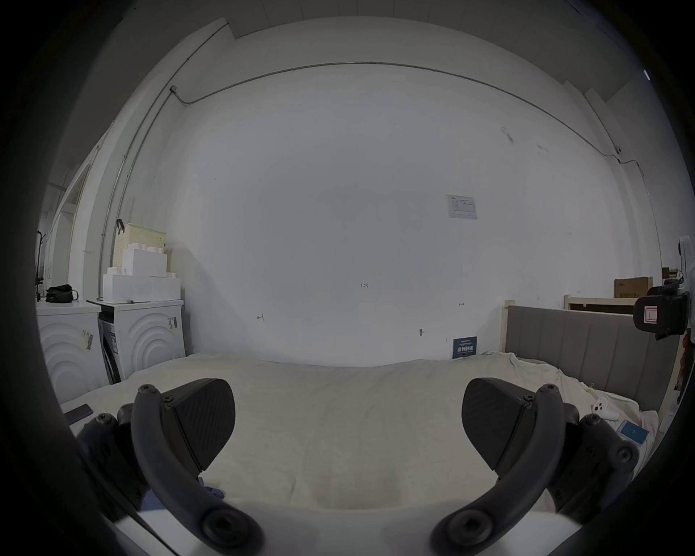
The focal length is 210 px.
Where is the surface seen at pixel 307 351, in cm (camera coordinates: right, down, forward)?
(-24.2, 43.5, 116.5)

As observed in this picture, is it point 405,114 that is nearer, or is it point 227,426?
point 227,426

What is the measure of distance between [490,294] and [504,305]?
12.7 centimetres

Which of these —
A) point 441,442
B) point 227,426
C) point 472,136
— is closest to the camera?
point 227,426

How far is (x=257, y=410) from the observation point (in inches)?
22.56

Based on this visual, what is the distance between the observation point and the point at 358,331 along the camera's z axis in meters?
1.161

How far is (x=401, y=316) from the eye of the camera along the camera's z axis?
1.158m

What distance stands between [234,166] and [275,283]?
994 millimetres

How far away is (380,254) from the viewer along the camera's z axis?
1.185 meters

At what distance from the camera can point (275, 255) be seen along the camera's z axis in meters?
1.213

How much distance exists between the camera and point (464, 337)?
1.131 metres

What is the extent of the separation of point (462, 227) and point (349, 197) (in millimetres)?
755

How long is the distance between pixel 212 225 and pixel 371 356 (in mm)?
1408

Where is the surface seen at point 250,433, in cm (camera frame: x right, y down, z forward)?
(-28.8, 45.5, 44.5)

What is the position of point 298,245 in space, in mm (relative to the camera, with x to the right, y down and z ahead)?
(-304, -200, 1209)

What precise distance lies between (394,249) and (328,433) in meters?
0.991

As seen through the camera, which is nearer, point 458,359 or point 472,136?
point 458,359

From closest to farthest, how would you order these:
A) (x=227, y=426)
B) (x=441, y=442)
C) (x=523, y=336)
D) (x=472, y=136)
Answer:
(x=227, y=426) < (x=441, y=442) < (x=523, y=336) < (x=472, y=136)

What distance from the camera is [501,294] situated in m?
1.133

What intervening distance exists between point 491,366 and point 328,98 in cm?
220.3

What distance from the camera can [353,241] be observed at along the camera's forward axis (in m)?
1.196

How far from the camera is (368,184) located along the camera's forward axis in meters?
1.209
